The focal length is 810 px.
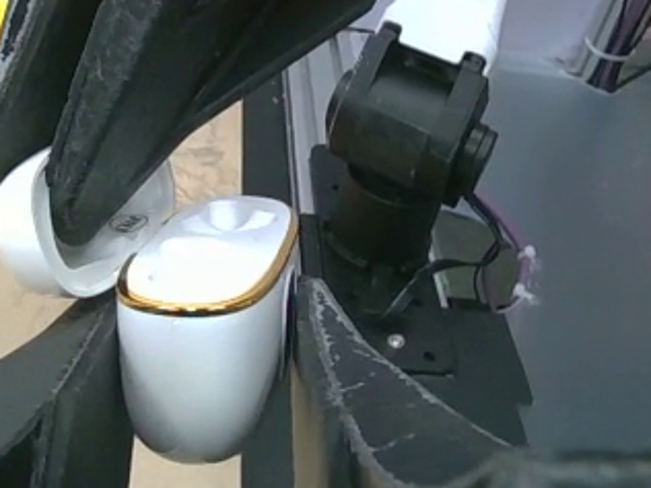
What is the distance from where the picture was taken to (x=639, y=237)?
23.47 inches

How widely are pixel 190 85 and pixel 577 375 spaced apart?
411mm

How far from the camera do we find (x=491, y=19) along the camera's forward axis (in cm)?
41.1

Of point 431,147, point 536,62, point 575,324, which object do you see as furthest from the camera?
point 536,62

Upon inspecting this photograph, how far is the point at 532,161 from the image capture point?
0.64 metres

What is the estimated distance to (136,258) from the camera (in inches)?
4.57

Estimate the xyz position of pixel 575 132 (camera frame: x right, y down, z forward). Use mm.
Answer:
(209, -94, 686)

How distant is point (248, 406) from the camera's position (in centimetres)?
11.7

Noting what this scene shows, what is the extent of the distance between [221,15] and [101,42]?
0.077 ft

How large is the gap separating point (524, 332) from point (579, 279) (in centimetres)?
7.3

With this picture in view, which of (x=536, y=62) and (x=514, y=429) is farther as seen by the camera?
(x=536, y=62)

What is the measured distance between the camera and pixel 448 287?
20.06 inches

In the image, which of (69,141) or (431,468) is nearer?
(431,468)

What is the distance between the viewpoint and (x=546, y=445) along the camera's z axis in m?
0.45

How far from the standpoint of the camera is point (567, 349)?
1.646ft

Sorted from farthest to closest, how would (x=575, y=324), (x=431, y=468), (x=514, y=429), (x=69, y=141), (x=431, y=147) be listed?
(x=575, y=324)
(x=514, y=429)
(x=431, y=147)
(x=69, y=141)
(x=431, y=468)

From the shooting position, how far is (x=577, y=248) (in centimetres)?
57.4

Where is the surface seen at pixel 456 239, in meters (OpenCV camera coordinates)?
(0.085, -0.004, 0.539)

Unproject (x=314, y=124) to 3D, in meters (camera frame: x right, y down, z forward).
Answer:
(-0.009, -0.094, 0.626)

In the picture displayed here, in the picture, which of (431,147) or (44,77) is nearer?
(44,77)

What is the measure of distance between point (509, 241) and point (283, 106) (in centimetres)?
21.2

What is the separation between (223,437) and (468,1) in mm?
343
